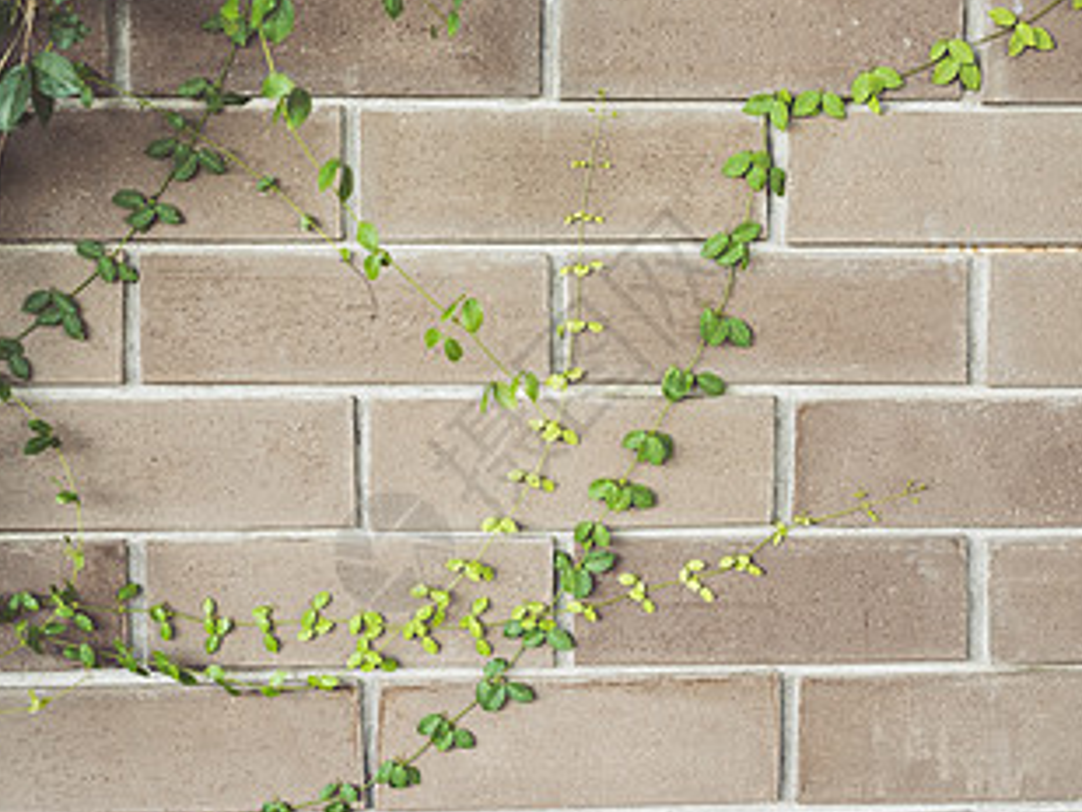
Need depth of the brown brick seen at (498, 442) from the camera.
Looking through the camera, the brown brick seen at (498, 442) is about 93.4 cm away.

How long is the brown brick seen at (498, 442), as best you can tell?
From one end to the other, the brown brick seen at (498, 442) is roughly 20.3 cm.

